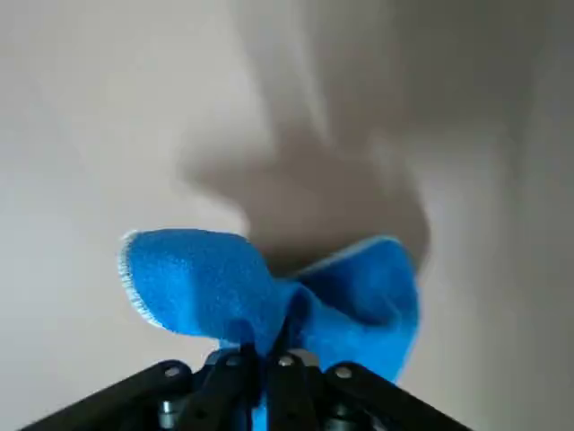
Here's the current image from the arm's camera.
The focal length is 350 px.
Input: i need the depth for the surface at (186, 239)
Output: Roughly 138 mm.
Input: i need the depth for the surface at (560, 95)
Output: Roughly 143 mm.
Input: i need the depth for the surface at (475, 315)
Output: Roughly 205 mm.
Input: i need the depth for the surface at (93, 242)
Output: Roughly 248 mm.
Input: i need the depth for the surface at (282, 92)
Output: Roughly 168 mm.
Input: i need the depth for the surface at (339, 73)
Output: Roughly 158 mm.
